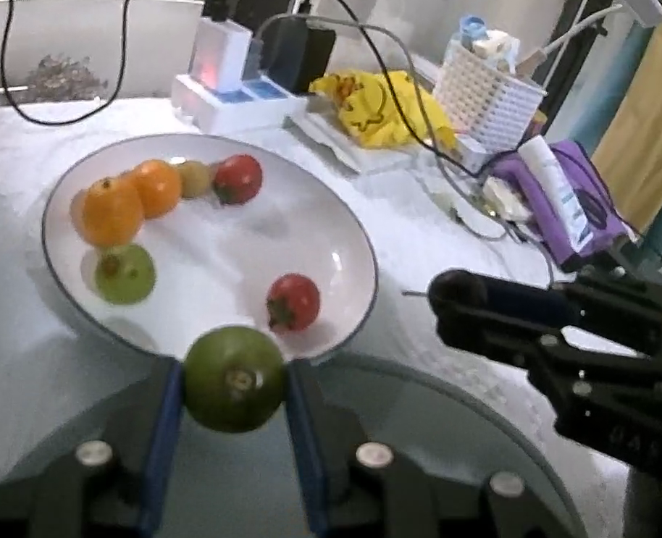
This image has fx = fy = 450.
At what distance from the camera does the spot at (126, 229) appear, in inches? 7.9 inches
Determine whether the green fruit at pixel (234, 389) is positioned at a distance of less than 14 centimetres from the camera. yes
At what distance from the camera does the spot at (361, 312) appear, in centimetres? 21.7 centimetres
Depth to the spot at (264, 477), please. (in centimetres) 16.5 centimetres
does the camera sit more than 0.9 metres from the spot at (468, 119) no
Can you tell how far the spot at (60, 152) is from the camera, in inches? 10.1 inches
